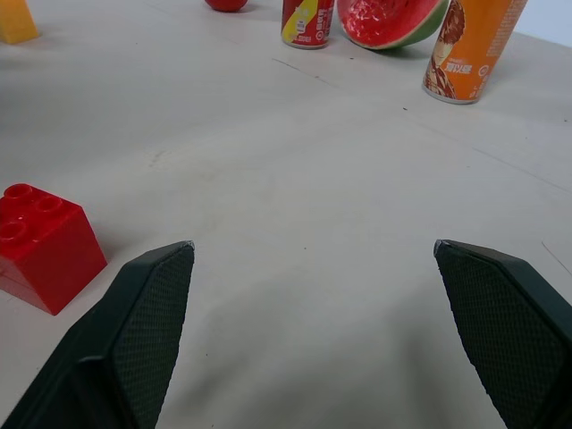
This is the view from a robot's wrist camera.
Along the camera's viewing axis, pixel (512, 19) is 27.3 centimetres out.
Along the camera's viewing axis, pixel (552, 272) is 17.1 centimetres out.
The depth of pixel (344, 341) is 13.3 centimetres.
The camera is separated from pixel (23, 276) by 12.0 centimetres.
